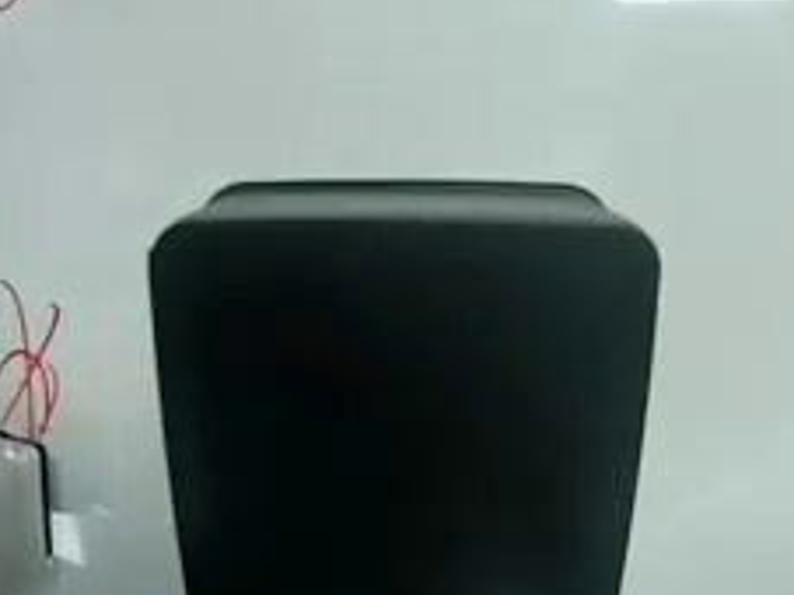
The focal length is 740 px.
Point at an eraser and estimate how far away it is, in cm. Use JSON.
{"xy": [407, 519], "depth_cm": 7.6}
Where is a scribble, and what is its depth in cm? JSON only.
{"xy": [26, 376], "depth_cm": 20.6}
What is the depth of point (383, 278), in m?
0.068
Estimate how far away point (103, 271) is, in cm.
19.7
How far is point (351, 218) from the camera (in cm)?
6.8
